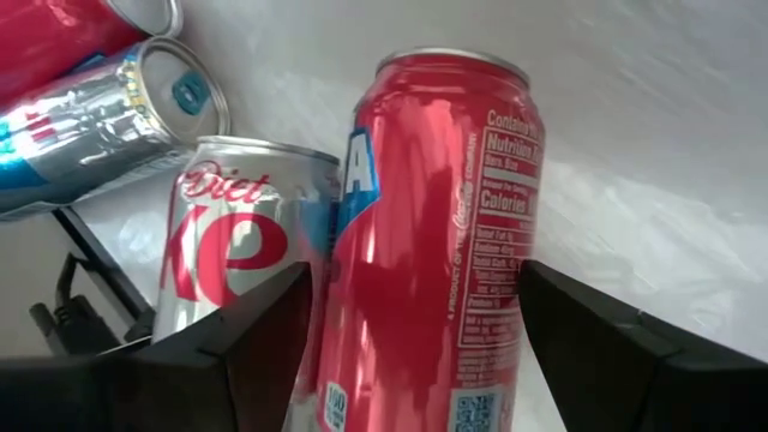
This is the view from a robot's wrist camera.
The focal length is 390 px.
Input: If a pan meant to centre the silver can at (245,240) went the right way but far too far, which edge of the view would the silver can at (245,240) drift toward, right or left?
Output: right
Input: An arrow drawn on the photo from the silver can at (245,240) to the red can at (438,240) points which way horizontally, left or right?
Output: right
